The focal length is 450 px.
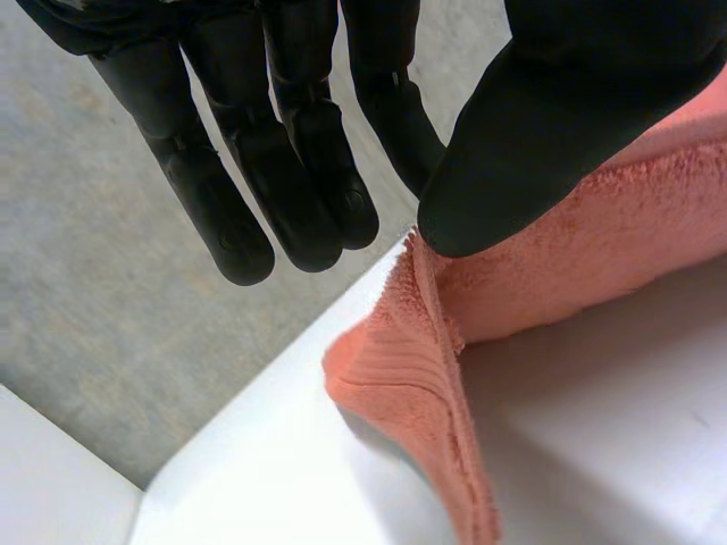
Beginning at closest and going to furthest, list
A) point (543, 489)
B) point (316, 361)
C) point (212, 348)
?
point (543, 489) → point (316, 361) → point (212, 348)

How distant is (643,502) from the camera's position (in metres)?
0.173

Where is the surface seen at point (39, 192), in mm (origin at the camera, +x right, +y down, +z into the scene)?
(-401, -104, 545)

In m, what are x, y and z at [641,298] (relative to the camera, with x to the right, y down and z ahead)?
(0.160, 0.013, 0.257)

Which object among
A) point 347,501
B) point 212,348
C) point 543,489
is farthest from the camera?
point 212,348

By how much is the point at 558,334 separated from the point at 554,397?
50 millimetres

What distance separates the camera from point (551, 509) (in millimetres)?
195

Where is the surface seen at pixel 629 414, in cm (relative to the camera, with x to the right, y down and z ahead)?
(12.3, 6.5, 20.6)

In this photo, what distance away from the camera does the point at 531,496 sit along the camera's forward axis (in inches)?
8.11

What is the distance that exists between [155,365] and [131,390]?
0.045 m

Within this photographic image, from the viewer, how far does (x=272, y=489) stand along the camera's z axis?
364 mm

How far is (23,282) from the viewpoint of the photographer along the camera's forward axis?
551 mm

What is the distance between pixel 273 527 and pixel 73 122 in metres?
0.527

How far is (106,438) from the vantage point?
60.0cm

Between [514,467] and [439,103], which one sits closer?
[514,467]

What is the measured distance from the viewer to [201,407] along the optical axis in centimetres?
63.4

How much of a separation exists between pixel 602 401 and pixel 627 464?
37 mm

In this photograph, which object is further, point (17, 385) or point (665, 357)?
point (17, 385)

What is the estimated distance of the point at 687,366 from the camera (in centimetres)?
20.5

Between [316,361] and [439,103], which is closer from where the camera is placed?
[316,361]

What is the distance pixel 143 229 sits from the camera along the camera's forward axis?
1.919ft

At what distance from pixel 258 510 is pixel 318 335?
267 mm

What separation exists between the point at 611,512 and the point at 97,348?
1.997 ft
